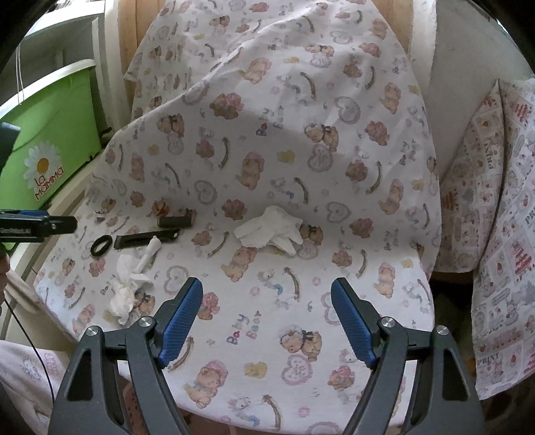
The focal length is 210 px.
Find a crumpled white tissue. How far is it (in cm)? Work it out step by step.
Location: (271, 231)
Endpoints: (244, 223), (299, 233)
Size in pixels = √((299 − 244)² + (233 − 223)²) = 56 px
Actual size ≈ 6.7 cm
Distance from the camera = focal length × actual size / size in pixels = 210 × 6.7 / 56 = 25.1 cm
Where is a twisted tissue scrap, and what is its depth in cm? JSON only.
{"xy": [130, 284], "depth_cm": 17.7}
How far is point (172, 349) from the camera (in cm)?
6.4
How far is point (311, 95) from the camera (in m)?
0.184
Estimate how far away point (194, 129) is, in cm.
19.7
